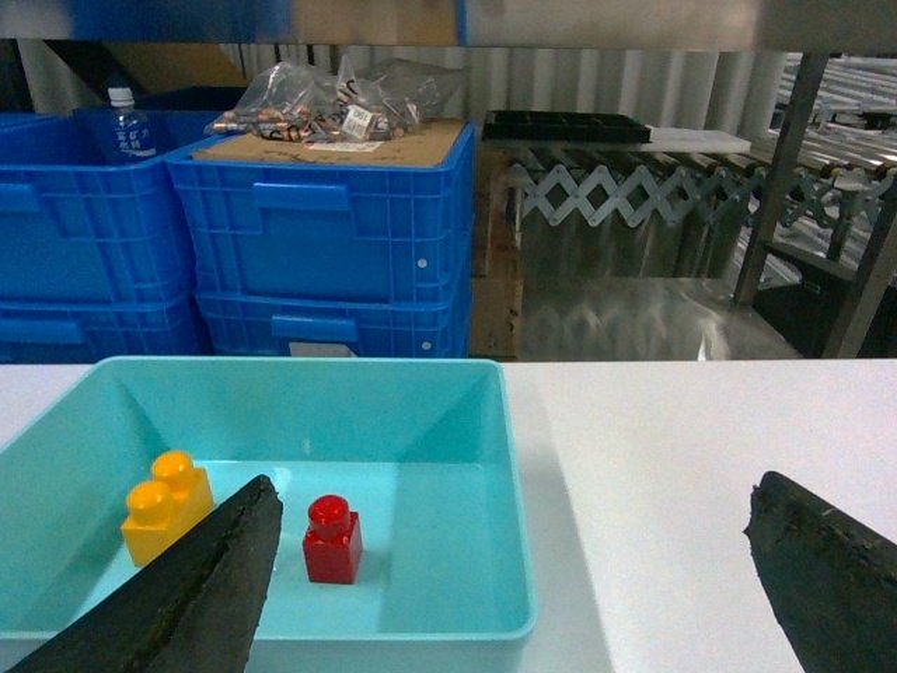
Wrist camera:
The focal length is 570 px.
Question: How far is the red block at (332, 540) in front of your fingers, counting only the gripper's forward direction?
Answer: approximately 17.0 centimetres

Question: The red block at (332, 540) right of the gripper? Return a boolean.
Answer: false

Question: For the hand to aim right at the red block at (332, 540), up or down according to its camera?
Answer: down

